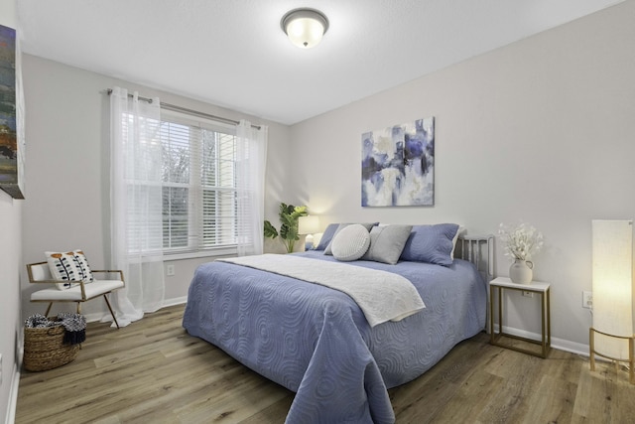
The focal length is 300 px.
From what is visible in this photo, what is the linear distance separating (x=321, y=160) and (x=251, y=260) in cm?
226

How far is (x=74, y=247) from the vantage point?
120 inches

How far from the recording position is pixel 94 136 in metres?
3.21

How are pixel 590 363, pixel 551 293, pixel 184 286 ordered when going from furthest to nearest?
pixel 184 286 > pixel 551 293 > pixel 590 363

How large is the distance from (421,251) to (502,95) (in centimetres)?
161

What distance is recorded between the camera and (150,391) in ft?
6.18

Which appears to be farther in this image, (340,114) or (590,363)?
(340,114)

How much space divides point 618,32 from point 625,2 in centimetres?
20

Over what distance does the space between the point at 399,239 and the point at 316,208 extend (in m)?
1.96

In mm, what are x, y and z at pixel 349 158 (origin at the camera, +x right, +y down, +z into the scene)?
(437, -725, 4102)

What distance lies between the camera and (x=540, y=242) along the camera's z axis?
253cm

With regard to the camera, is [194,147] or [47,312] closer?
[47,312]

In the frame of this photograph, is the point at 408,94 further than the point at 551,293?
Yes

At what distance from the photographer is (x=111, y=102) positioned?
10.7 feet

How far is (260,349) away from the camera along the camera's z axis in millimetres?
1926

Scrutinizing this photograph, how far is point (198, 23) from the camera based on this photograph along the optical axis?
7.91 feet

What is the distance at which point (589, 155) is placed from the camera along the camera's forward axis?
2.33 metres

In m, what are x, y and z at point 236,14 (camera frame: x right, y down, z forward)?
(-0.61, -1.50, 2.30)

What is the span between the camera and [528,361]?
2229 mm

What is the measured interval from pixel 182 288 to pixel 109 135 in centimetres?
196

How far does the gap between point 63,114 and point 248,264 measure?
2.46 m

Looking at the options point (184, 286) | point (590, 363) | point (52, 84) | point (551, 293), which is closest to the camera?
point (590, 363)

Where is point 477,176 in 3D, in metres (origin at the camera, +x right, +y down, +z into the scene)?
(1.55, -0.34, 2.93)
